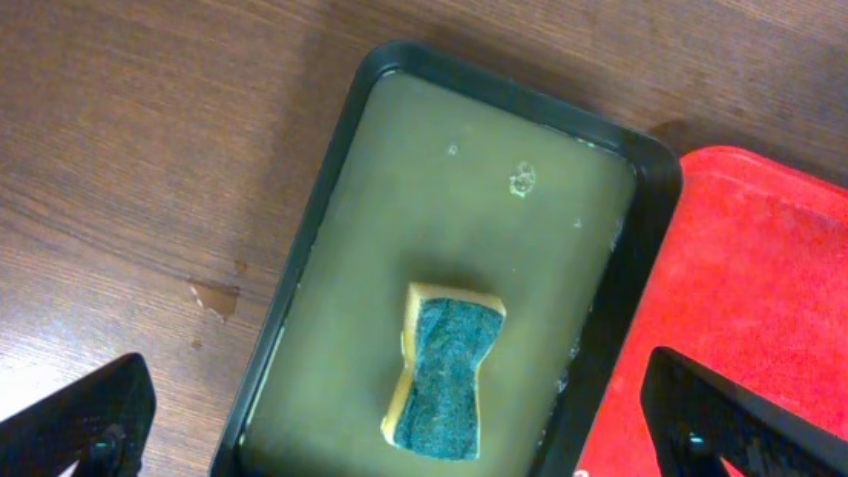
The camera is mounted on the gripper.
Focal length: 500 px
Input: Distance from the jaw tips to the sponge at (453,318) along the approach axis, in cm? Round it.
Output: around 15 centimetres
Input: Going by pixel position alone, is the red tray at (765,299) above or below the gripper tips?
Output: above
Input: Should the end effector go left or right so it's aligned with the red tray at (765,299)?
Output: right
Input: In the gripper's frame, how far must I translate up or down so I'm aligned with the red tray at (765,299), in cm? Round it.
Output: down by 12 centimetres
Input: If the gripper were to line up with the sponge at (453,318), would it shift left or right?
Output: right
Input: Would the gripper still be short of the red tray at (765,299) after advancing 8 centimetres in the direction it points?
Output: yes
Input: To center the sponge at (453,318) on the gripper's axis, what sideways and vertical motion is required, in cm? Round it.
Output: right by 3 centimetres / down by 11 centimetres
